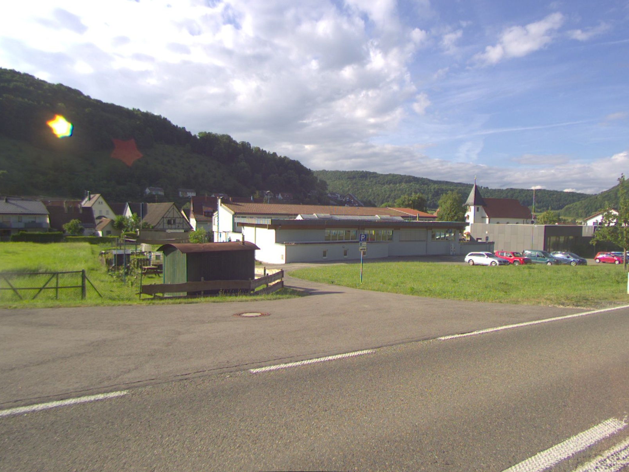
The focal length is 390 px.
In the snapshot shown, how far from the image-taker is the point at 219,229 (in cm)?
6790

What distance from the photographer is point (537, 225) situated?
6691 centimetres

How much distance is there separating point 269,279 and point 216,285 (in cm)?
497

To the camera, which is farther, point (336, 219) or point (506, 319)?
point (336, 219)

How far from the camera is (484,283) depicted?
58.5ft

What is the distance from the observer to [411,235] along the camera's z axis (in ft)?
184

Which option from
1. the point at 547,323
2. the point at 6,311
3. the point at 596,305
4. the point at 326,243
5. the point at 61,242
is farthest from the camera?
the point at 61,242

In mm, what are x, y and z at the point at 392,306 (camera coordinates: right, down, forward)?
(1871, 1641, 9404)

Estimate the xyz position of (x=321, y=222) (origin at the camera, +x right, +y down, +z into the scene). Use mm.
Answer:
(897, -1612, 49009)

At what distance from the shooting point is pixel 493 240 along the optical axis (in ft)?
244

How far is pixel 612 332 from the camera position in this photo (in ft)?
21.4

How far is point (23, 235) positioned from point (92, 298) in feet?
216

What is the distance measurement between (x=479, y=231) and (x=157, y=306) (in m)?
76.6

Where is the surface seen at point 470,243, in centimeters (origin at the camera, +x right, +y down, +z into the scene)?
(2501, 114, 6292)

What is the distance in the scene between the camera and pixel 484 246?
65139 mm

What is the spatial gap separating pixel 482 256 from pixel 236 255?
1390 inches

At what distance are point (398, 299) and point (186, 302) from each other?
19.1 feet

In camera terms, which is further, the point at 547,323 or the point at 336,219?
the point at 336,219

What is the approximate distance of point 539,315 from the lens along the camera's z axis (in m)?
7.83

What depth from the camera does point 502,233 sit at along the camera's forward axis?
238 ft

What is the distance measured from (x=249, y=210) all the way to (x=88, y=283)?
47456mm

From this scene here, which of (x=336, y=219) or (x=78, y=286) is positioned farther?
(x=336, y=219)

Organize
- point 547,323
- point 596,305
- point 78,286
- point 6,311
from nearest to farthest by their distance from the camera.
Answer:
point 547,323 < point 6,311 < point 596,305 < point 78,286
